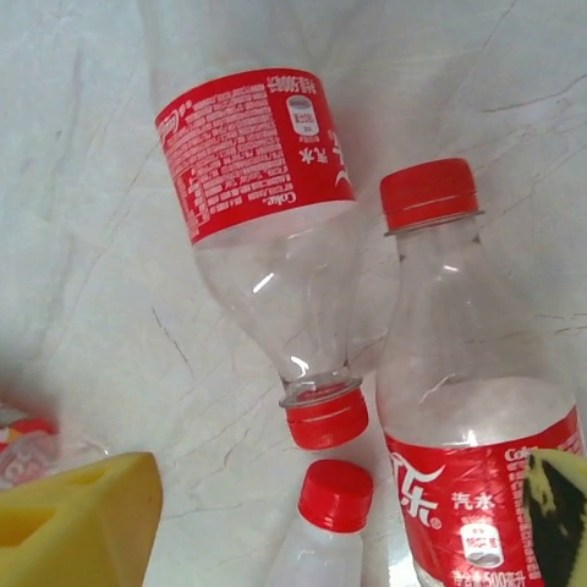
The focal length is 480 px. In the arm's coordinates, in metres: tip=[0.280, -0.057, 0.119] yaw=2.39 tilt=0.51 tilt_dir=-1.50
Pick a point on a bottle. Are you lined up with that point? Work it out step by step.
Bottle: pixel (462, 437)
Going straight down, the gripper lands at: (412, 389)
Offset right in the image ≈ 0.017 m
Offset up in the image ≈ -0.010 m
Image right, in the arm's axes = (cos(yaw), sin(yaw)) = (cos(2.39), sin(2.39)) = (-0.731, 0.683)
Image up, in the arm's axes = (-sin(yaw), cos(yaw)) = (-0.683, -0.731)
Move = offset right × image right + offset up × image up = 0.017 × (-0.731, 0.683) + (-0.010) × (-0.683, -0.731) = (-0.006, 0.019) m
Goal = tip + move = (0.280, -0.057) + (-0.006, 0.019) = (0.274, -0.038) m
Length of the move = √((-0.006)² + 0.019²) = 0.01992 m
Lined up (within 0.02 m)? 0.01992 < 0.02, so yes
